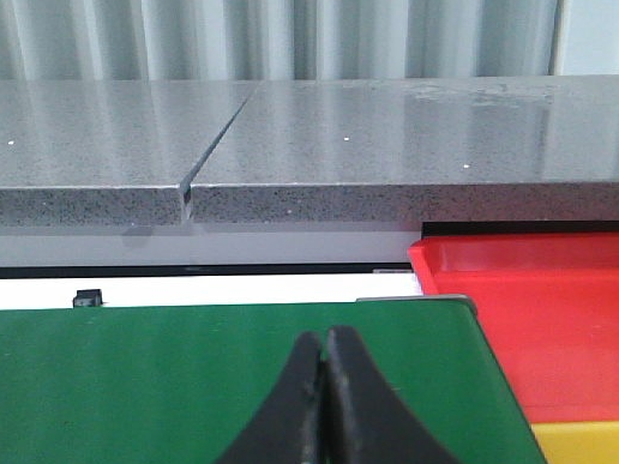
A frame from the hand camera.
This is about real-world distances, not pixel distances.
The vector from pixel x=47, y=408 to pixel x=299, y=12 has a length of 88.7cm.
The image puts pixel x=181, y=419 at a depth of 28.9cm.
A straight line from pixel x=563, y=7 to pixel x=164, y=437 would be 99.4cm long.
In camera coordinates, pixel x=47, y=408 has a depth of 29.9cm.
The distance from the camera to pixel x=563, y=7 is 99.2cm.
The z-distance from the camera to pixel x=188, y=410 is 29.4cm.
